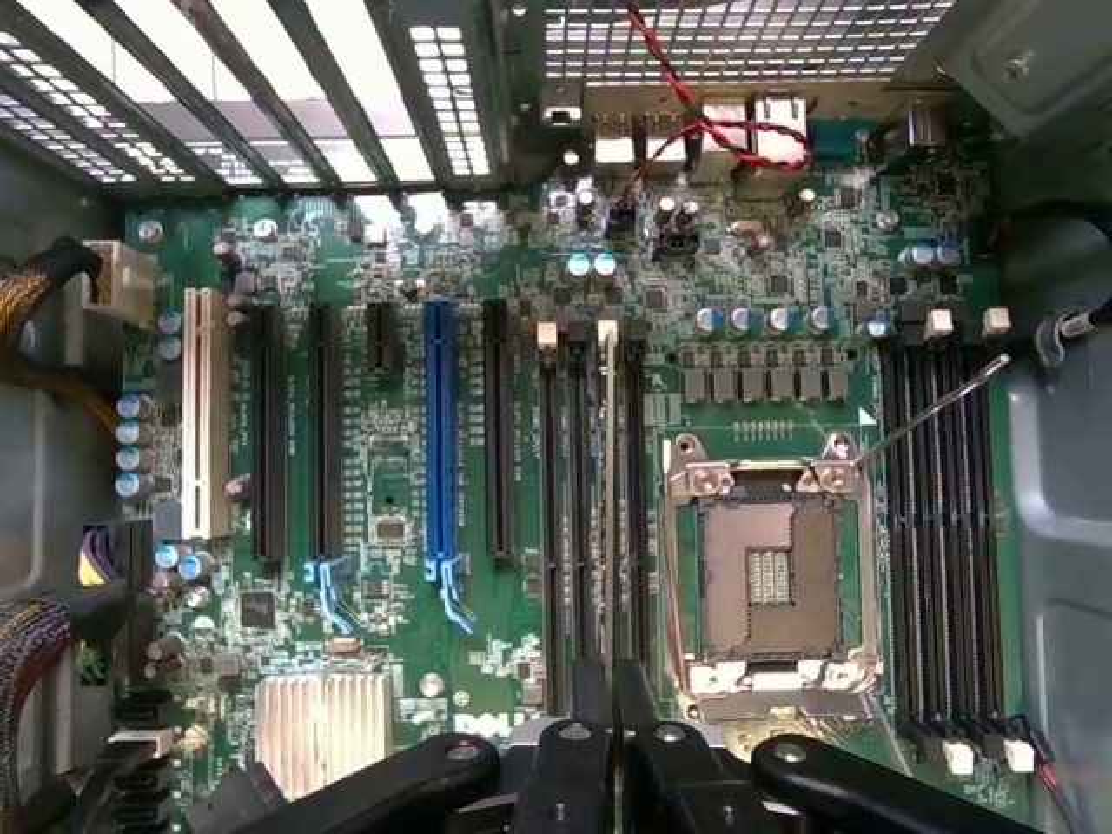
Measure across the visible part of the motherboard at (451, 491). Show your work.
True span: about 32.2 cm
Edges: (126, 499), (1008, 478)
Span in pixels = sqrt((1008 - 126)^2 + (499 - 478)^2) = 882 px
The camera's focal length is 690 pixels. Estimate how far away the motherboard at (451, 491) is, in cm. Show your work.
Distance from the camera = focal length * true span / span in pixels = 690 * 32.2 / 882 = 25.2 cm
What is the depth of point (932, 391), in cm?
24.7
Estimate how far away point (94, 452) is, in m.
0.238
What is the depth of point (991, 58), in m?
0.191
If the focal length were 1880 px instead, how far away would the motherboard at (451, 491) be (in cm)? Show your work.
Distance from the camera = focal length * true span / span in pixels = 1880 * 32.2 / 882 = 68.6 cm
